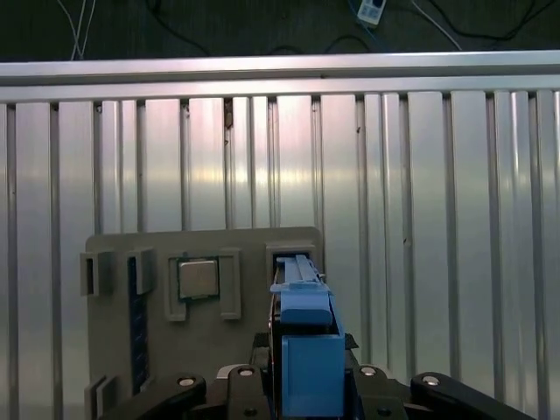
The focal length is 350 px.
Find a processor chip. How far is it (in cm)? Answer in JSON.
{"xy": [199, 278], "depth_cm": 29.4}
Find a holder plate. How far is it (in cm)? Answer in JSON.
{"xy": [113, 349], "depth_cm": 30.2}
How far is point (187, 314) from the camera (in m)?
0.30
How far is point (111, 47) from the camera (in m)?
1.19
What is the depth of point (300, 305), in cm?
12.2
